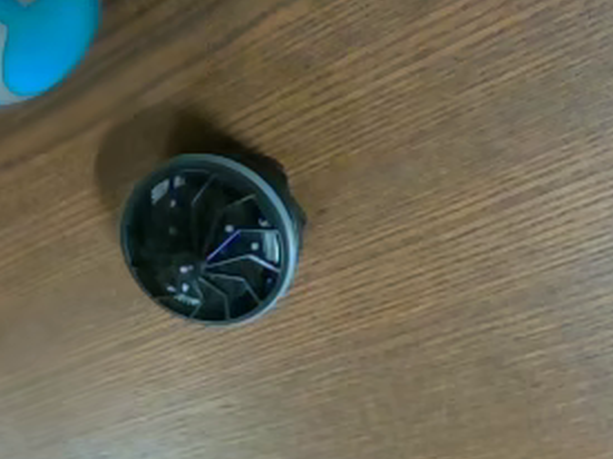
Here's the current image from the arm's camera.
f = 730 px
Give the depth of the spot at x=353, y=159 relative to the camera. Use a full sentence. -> The range from the camera to the spot at x=353, y=159 is 21.0 cm.
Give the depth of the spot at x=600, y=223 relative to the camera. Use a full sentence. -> The range from the camera to the spot at x=600, y=223 is 20.4 cm.
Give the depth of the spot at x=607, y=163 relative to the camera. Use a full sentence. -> The range from the camera to the spot at x=607, y=163 is 19.8 cm.
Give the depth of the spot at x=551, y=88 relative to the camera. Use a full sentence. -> The range from the camera to the spot at x=551, y=88 is 19.4 cm.
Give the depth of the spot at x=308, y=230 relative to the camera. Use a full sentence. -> The range from the camera to the spot at x=308, y=230 is 22.1 cm.
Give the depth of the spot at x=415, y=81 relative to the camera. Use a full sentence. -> The range from the camera to the spot at x=415, y=81 is 19.9 cm.
